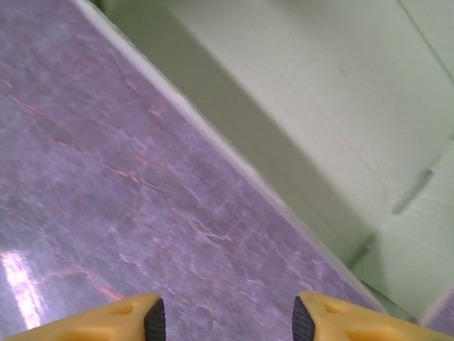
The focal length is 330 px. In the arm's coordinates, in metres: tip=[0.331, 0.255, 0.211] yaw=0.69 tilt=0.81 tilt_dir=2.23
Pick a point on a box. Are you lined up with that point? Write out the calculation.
Box: pixel (388, 167)
Going straight down, the gripper lands at: (220, 305)
Gap right in the picture ≈ 0.073 m
Gap up in the picture ≈ 0.059 m
Picture right, in the arm's axes = (cos(yaw), sin(yaw)) = (cos(0.69), sin(0.69)) = (0.771, 0.637)
Picture up, in the arm's axes = (-sin(yaw), cos(yaw)) = (-0.637, 0.771)
Move = gap right · picture right + gap up · picture up = 0.073 · (0.771, 0.637) + 0.059 · (-0.637, 0.771) = (0.019, 0.092) m
New position = tip + move = (0.331, 0.255) + (0.019, 0.092) = (0.350, 0.347) m
Distance to move = √(0.019² + 0.092²) = 0.094 m
Lined up (within 0.02 m)? 0.094 ≥ 0.02, so no
